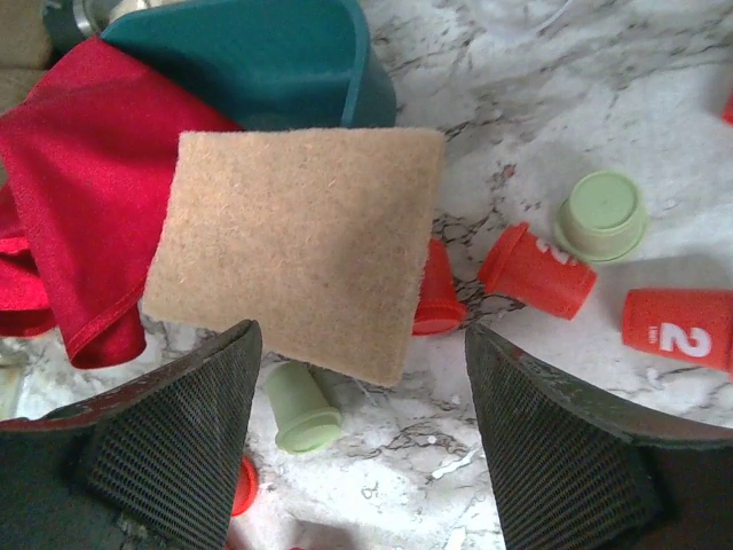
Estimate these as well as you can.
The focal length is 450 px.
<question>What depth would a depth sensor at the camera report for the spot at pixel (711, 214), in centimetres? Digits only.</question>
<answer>18.5</answer>
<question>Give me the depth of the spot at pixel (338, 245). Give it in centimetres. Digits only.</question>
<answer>17.9</answer>
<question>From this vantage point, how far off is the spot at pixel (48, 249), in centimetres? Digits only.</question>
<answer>23.2</answer>
